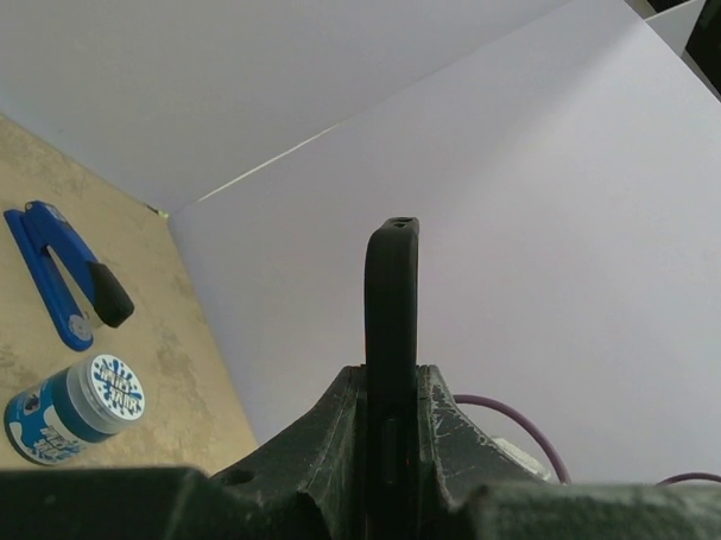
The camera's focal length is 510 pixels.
The blue-lidded jar near column 82, row 406 has a width of 0.058 m.
The estimated depth of the blue-lidded jar near column 82, row 406 from the camera is 0.367 m.
